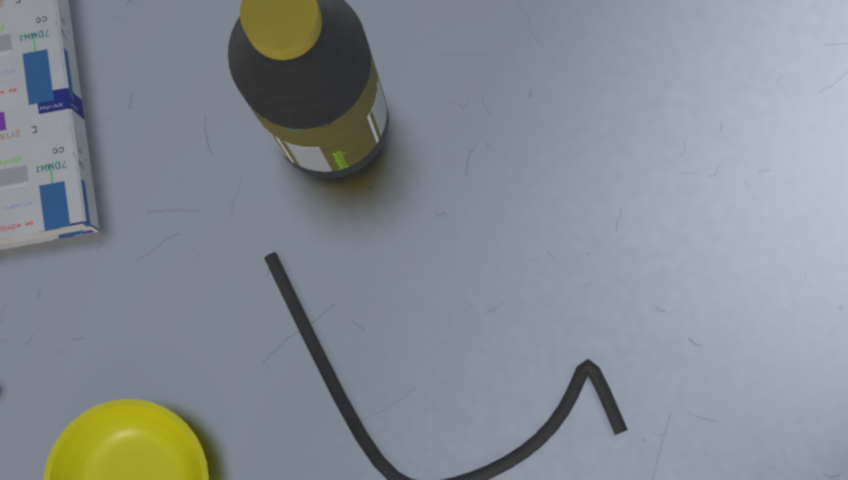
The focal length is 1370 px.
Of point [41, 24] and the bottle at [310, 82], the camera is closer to the bottle at [310, 82].
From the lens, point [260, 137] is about 26.8 in away.
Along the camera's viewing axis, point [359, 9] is 27.1 in out.
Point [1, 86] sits 26.3 in from the camera.
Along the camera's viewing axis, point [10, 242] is 26.6 in out.
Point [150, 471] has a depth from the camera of 25.6 in.
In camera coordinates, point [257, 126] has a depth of 26.8 in.
